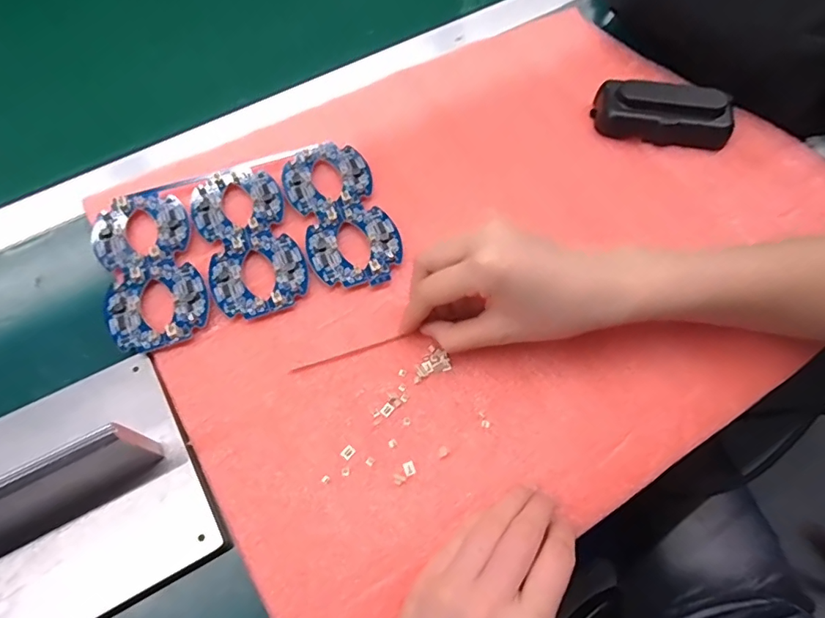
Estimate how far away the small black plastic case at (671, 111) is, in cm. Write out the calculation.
Edge pixels: (591, 108), (734, 121)
Real size: about 11.6 cm
Apparent size = sqrt((734 - 591)^2 + (121 - 108)^2) = 144 px
Focal length: about 480 px
Depth = focal length * real size / apparent size = 480 * 11.6 / 144 = 38.7 cm
